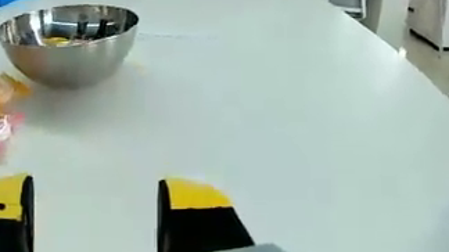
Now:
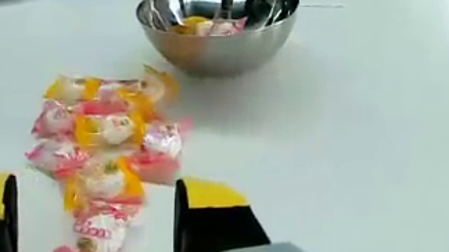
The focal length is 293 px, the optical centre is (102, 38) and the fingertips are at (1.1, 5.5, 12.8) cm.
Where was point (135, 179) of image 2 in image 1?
out of view
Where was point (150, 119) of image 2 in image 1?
out of view
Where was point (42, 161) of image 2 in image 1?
out of view
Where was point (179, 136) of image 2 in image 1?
[8, 126]
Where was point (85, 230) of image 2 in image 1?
out of view
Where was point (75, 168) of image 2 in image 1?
out of view
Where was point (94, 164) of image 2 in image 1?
out of view
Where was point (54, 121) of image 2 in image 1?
out of view
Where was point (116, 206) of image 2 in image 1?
out of view
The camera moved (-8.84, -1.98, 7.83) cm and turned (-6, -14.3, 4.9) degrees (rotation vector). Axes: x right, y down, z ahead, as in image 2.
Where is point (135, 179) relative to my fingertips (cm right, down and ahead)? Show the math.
Same point in image 1: out of view, so can't triangulate
Depth by eye ~ 22.2 cm
Right of the camera ~ 2.7 cm
Down from the camera ~ 11.7 cm
Offset = (right, down, depth) - fingertips = (2.7, 11.7, 22.2) - (1.1, 5.5, 12.8) = (1.6, 6.2, 9.4) cm
Between the fingers? no
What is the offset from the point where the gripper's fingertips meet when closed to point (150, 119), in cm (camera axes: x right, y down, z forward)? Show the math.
Same point in image 1: out of view, so can't triangulate
Depth by eye ~ 29.3 cm
Right of the camera ~ 5.0 cm
Down from the camera ~ 8.4 cm
Offset = (right, down, depth) - fingertips = (5.0, 8.4, 29.3) - (1.1, 5.5, 12.8) = (3.9, 2.9, 16.5) cm
Between the fingers? no
